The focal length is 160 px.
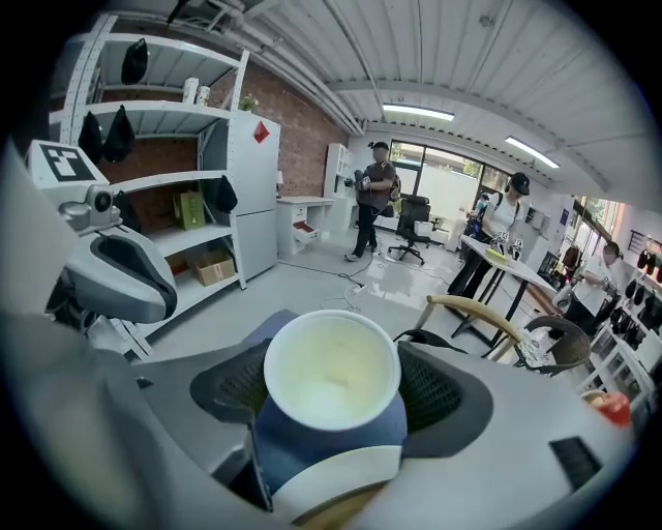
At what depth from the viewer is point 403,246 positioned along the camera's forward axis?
2689 millimetres

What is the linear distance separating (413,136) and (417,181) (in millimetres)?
1202

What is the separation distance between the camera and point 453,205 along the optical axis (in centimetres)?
341.8

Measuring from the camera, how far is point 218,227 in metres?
1.098

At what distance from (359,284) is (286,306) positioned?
84.0cm

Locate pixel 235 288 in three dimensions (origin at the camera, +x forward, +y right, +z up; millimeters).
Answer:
(1403, -985, -228)

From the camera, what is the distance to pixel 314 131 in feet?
7.786

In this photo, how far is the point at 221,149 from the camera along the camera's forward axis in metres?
0.864

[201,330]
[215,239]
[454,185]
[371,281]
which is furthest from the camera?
[454,185]

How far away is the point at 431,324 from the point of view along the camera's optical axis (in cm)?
128.3

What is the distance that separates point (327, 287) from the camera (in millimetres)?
1631

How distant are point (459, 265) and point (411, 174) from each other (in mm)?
2635

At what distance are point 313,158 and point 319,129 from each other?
1.984ft

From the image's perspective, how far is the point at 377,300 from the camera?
153.0cm

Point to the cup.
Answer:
[331, 362]

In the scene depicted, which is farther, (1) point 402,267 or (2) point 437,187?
(2) point 437,187

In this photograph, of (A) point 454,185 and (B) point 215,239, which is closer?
(B) point 215,239

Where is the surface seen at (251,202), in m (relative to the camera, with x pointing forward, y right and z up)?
(1.238, -0.727, 0.558)
